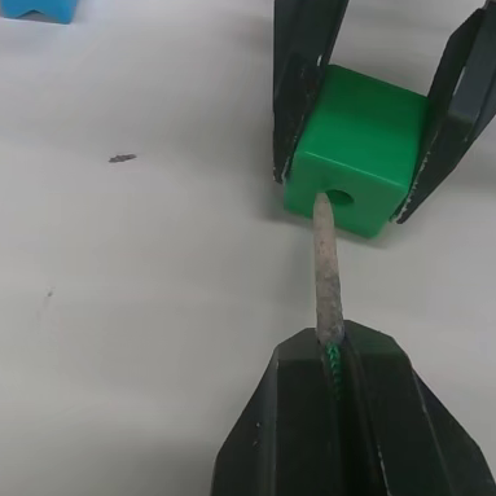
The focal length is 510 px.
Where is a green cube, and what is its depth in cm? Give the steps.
Position in the image: (356, 153)
Edge pixels: (304, 134), (413, 172)
Size in pixels = √((413 - 304)² + (172 - 134)²) = 115 px
Physical size ≈ 2.7 cm
Depth = focal length × physical size / size in pixels = 510 × 2.7 / 115 = 12.0 cm
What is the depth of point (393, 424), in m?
0.06
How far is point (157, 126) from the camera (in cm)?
15.5
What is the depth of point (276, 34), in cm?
11.4
